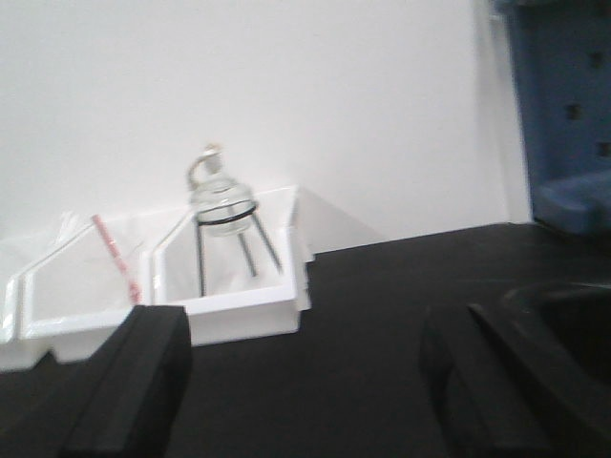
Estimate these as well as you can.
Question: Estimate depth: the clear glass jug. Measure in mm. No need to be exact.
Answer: It's roughly 545 millimeters from the lens.

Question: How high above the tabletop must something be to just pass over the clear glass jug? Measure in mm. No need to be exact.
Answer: It reaches 196 millimeters.

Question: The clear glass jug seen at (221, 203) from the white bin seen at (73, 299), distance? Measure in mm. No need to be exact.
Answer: Just about 238 millimeters.

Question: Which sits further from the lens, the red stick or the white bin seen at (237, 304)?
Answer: Looks like the red stick.

